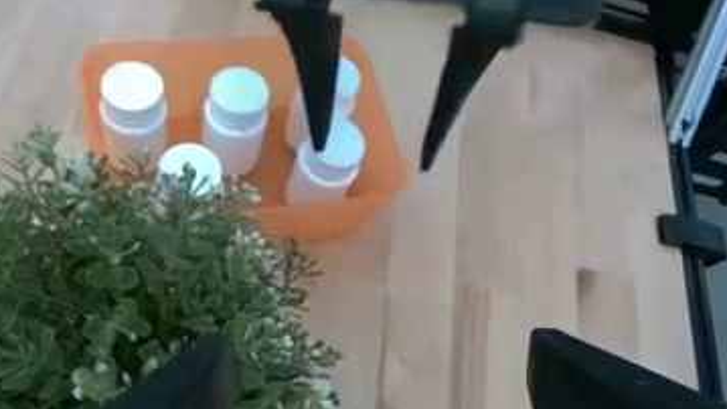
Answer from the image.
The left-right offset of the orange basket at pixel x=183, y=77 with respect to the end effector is 10 cm to the left.
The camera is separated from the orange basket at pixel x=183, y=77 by 45 cm.
